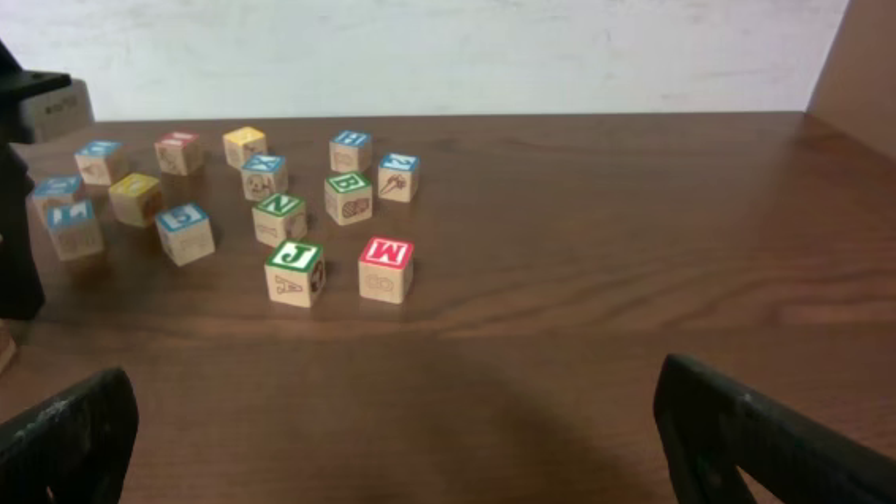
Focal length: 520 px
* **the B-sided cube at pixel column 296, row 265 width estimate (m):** 0.04
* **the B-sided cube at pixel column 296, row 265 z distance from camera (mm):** 327
